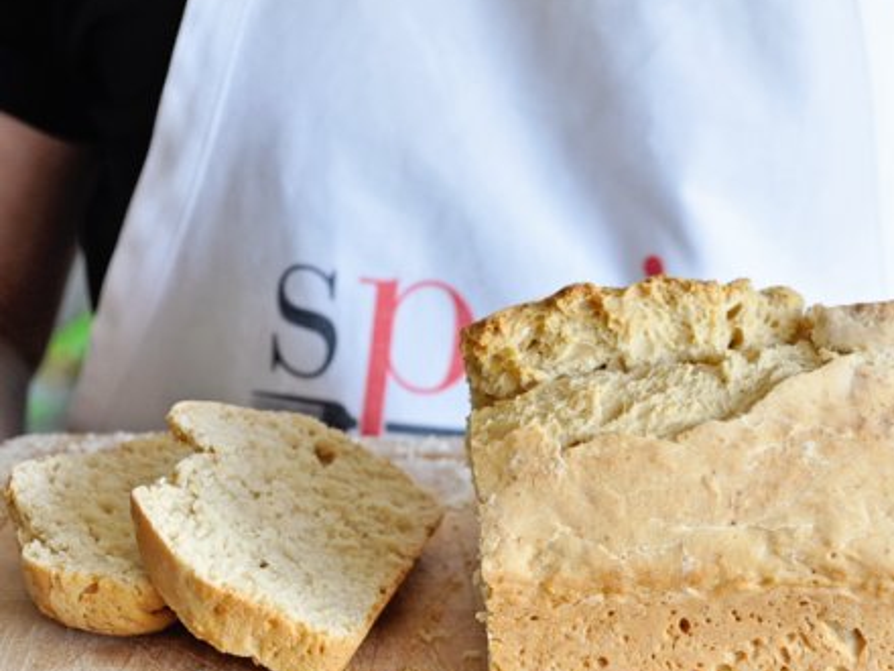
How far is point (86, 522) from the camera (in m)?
0.545
